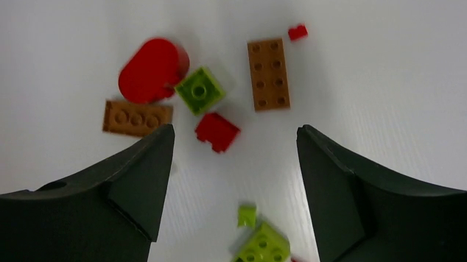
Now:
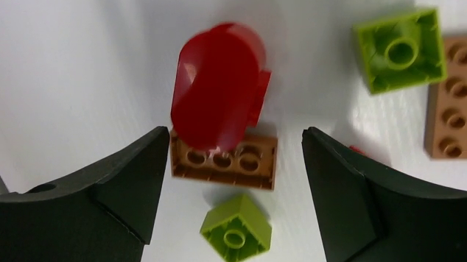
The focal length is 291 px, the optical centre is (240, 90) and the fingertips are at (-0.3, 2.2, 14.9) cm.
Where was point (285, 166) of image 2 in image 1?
[178, 129]
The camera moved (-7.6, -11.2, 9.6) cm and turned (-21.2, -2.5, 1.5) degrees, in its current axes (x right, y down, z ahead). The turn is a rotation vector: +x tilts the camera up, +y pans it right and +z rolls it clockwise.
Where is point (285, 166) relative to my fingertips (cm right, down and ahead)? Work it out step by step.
Match in image 1: (178, 129)
Lens distortion: small
With the camera's turn undone = (178, 129) rotated by (21.2, 2.5, -1.5) degrees = (190, 21)
Disparity in y = 21 - 166 = -145 px
Pixels from centre = 21 - 90 = -69 px
Depth = (focal length * move down - pixels from centre * move ahead) / disparity = (291 * (-11.2) - (-69) * 9.6) / (-145) = (-3259.2 - (-662.4)) / (-145) = -2596.8 / (-145) = 17.9 cm
Right of the camera = (x - centre x) * depth / focal length = (285 - 240) * 17.9 / 291 = 2.8 cm
Down from the camera = (y - centre y) * depth / focal length = (166 - 90) * 17.9 / 291 = 4.7 cm
Offset = (right, down, depth) - fingertips = (2.8, 4.7, 17.9) - (-0.3, 2.2, 14.9) = (3.1, 2.5, 3.0) cm
Between the fingers? no
